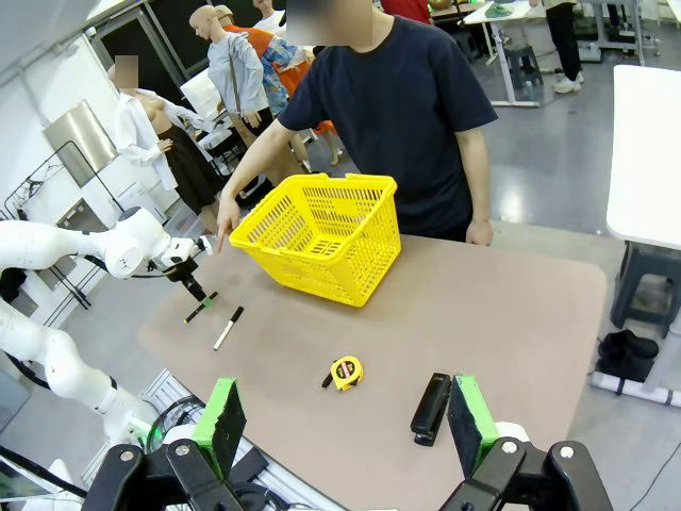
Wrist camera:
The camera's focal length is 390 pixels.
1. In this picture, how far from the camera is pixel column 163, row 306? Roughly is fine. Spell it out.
four feet
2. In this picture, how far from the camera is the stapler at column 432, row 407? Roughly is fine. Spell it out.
two feet
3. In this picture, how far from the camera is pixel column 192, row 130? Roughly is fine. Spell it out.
nine feet
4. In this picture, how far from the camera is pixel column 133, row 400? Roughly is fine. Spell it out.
three feet
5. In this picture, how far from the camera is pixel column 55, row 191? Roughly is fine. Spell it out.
ten feet
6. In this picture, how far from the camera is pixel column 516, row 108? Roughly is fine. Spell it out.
ten feet
